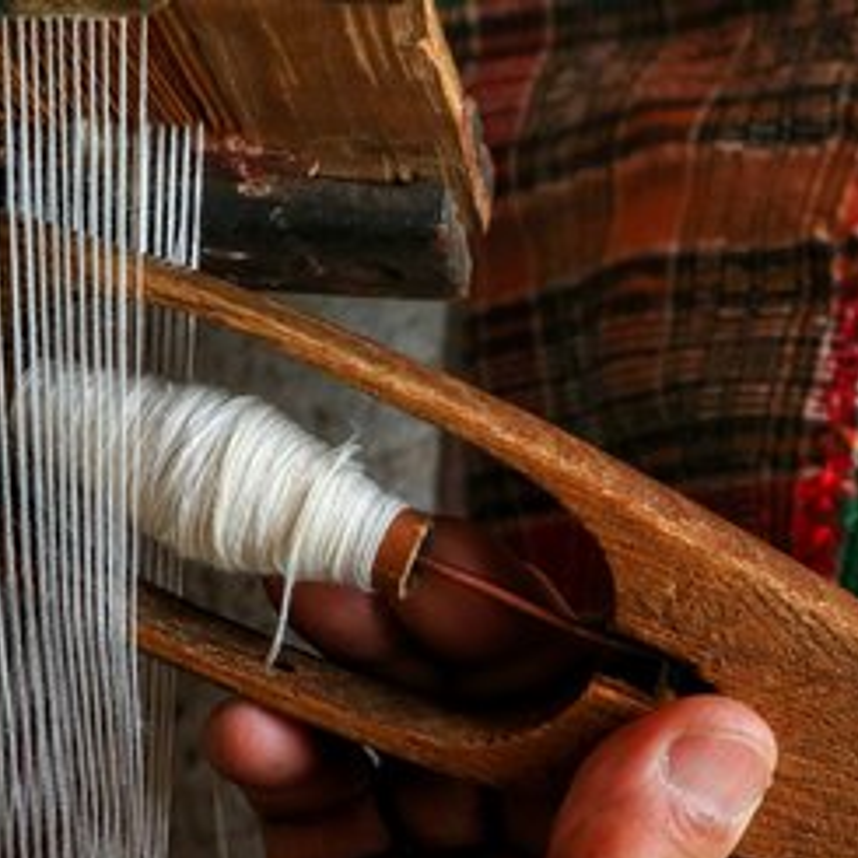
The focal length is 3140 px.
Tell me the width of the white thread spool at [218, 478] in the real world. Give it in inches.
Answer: I'd put it at 1 in.
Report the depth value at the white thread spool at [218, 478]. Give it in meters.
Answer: 0.50 m, roughly.
